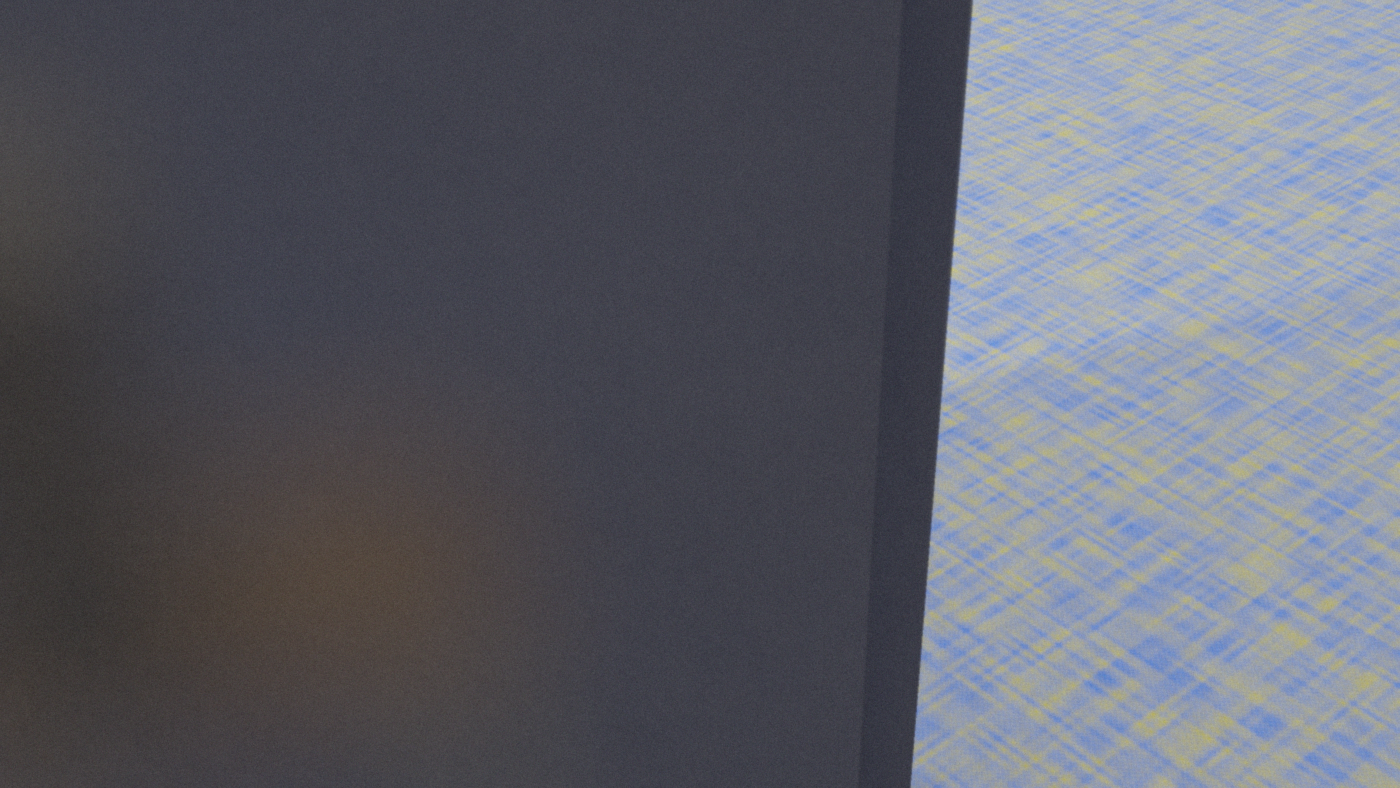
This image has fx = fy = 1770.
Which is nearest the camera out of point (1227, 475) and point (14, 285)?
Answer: point (14, 285)
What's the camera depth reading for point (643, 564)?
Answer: Somewhere near 19.4 cm.
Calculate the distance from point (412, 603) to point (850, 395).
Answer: Straight line: 5.7 cm.
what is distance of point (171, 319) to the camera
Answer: Looks like 18.0 cm.
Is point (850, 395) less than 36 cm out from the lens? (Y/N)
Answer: Y.
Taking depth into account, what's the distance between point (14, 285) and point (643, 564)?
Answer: About 7.1 cm.
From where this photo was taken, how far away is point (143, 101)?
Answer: Looks like 16.7 cm.
